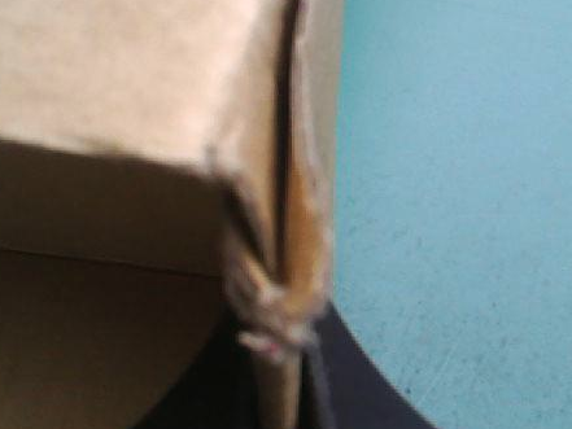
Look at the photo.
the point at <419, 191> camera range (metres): 0.33
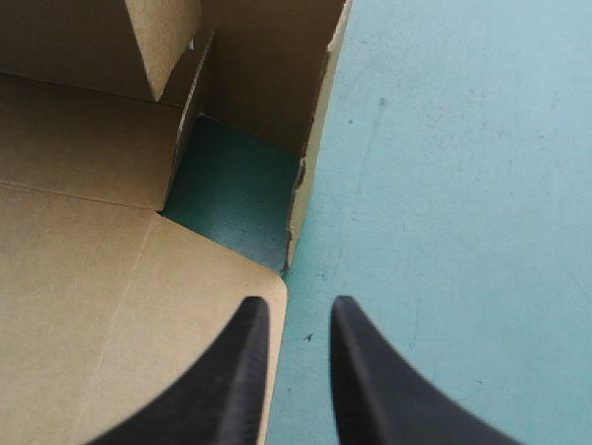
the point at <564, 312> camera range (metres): 0.33
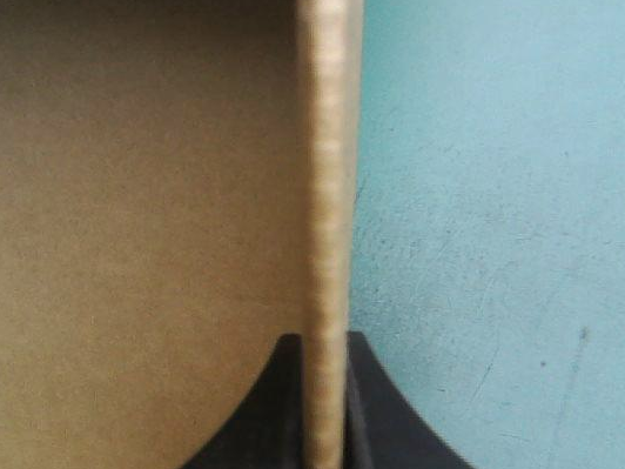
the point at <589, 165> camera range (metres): 0.47
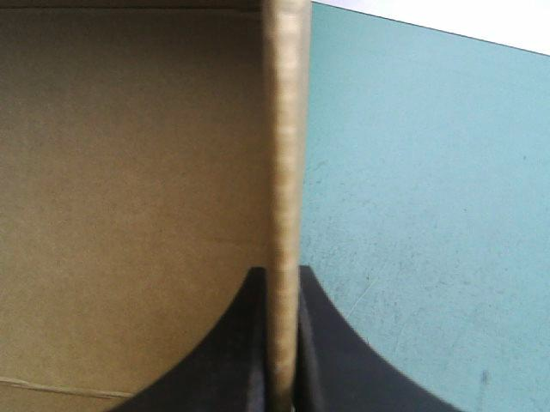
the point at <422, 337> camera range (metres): 0.37
